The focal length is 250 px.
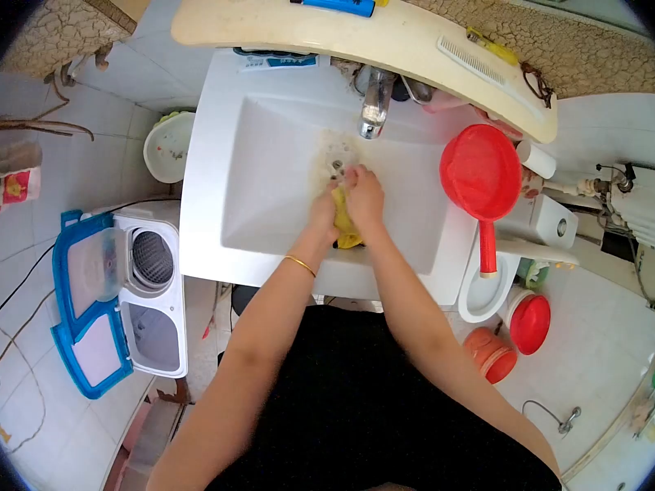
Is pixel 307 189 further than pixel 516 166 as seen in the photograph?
Yes

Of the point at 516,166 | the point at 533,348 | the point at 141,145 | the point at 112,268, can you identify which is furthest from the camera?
the point at 533,348

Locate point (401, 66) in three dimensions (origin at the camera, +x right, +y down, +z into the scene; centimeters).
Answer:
(6.9, -17.1, 18.7)

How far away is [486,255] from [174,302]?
2.575 ft

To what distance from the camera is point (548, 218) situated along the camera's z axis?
63.5 cm

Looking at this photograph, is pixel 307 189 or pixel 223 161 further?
pixel 307 189

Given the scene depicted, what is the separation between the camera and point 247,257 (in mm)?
437

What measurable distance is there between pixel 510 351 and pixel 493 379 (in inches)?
9.36

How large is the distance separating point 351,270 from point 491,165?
347 millimetres

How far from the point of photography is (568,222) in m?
0.62

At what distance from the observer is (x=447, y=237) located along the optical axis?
1.548ft

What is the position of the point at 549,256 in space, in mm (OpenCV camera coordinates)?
(1186, 50, 958)

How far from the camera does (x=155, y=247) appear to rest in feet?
2.55

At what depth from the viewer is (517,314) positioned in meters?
1.19

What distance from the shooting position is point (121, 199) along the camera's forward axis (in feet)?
2.20

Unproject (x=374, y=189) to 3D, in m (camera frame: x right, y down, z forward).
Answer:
(0.081, -0.096, 0.419)

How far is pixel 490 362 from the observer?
1237 millimetres

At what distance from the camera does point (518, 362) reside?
1184 mm

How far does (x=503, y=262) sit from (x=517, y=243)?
12.8 centimetres

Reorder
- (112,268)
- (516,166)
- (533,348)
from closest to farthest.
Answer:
(516,166)
(112,268)
(533,348)

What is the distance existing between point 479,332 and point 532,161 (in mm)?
1453

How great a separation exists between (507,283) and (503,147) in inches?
38.78

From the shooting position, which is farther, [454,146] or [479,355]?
[479,355]
